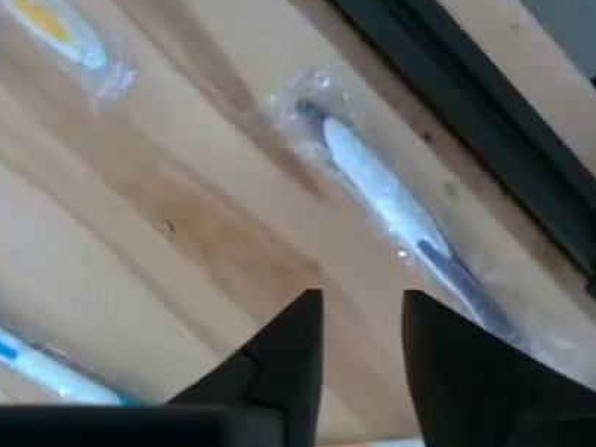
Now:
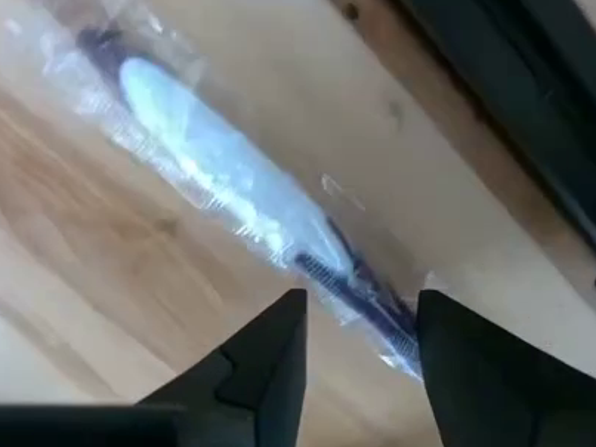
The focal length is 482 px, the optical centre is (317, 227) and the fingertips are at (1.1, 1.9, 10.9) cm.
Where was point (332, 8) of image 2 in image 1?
[415, 135]
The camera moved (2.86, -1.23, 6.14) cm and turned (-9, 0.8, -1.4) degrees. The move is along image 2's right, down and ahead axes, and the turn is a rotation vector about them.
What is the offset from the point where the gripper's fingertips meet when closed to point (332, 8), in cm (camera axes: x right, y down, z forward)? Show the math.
Match in image 1: (415, 135)
Lens distortion: small
With the camera's turn undone = (415, 135) rotated by (9, -0.8, 1.4) degrees = (415, 56)
Shift in x = 415 - 332 = 83 px
Pixels from centre = 415 - 317 = 98 px
Depth = (focal length * move right - pixels from centre * move ahead) / shift = (482 * 2.86 - 98 * 6.14) / 83 = (1378.52 - 601.72) / 83 = 776.8 / 83 = 9.4 cm
Right of the camera = (x - centre x) * depth / focal length = (332 - 317) * 9.4 / 482 = 0.3 cm
Down from the camera = (y - centre y) * depth / focal length = (8 - 227) * 9.4 / 482 = -4.3 cm
Offset = (right, down, depth) - fingertips = (0.3, -4.3, 9.4) - (1.1, 1.9, 10.9) = (-0.8, -6.2, -1.5) cm
Between the fingers? no
